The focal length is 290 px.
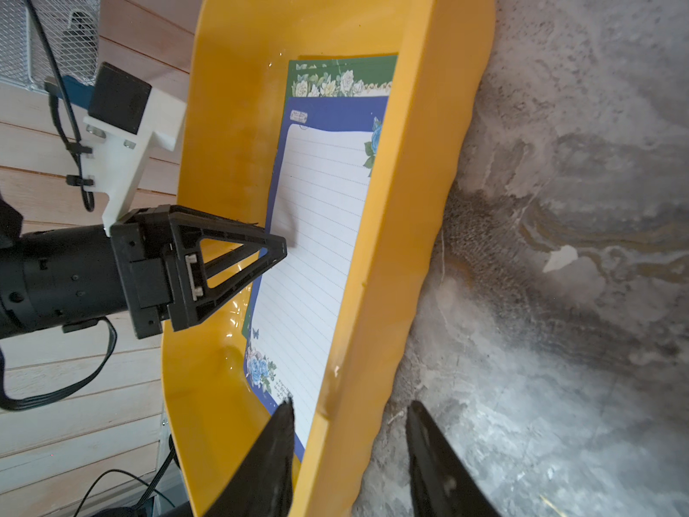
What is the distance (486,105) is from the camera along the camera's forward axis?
5.21 inches

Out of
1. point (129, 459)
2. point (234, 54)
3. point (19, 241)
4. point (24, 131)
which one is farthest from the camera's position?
point (129, 459)

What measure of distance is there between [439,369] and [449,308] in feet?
0.10

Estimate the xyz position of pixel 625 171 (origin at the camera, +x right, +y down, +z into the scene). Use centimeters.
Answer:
(9.8, -2.8, 9.7)

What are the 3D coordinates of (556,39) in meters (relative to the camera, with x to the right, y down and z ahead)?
(0.085, -0.082, 0.113)

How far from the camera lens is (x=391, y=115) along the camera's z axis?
8.5 centimetres

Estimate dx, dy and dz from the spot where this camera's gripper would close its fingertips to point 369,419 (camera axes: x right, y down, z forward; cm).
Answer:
(0.9, 2.3, 4.4)

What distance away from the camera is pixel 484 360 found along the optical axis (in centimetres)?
13.1

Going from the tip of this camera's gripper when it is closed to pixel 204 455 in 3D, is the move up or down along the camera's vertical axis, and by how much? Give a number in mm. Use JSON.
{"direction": "down", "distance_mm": 99}

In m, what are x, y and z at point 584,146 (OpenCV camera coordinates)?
(0.090, -0.039, 0.106)

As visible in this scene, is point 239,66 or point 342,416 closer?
point 342,416

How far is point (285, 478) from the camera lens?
0.07m

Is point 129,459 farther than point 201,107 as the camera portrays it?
Yes

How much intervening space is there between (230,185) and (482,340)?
0.25m

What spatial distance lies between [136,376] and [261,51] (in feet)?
1.89

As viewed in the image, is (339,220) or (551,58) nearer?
(551,58)

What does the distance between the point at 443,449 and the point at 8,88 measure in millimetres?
559

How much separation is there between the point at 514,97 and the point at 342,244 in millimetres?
121

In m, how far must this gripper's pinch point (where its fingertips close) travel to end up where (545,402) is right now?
0.08

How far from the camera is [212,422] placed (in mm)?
264

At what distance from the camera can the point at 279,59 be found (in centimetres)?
25.6

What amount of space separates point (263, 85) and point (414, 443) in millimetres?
288

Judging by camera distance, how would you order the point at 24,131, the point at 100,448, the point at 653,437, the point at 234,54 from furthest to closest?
1. the point at 100,448
2. the point at 24,131
3. the point at 234,54
4. the point at 653,437

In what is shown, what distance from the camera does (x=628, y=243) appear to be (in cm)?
9.6

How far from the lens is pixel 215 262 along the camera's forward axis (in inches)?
8.58

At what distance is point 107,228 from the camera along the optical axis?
0.17 meters

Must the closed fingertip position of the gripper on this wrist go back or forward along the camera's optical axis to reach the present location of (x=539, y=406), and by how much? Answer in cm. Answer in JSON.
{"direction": "forward", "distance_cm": 1.9}
